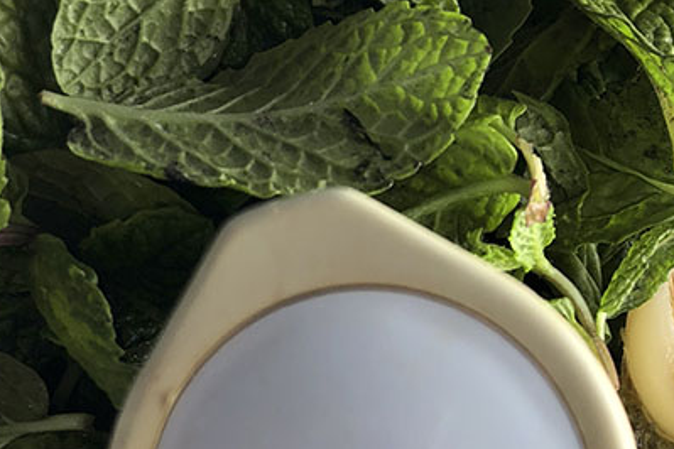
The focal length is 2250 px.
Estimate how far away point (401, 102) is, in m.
0.230
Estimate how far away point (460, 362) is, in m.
0.204
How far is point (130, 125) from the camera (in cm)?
23.3
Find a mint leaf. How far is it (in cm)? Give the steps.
Location: (306, 110)
Opposite edges: (76, 151), (485, 66)
Span in pixels = sqrt((485 - 76)**2 + (151 - 66)**2) = 418 px
True span ~ 4.3 cm
Depth = focal length * true span / span in pixels = 2250 * 4.3 / 418 = 23.1 cm
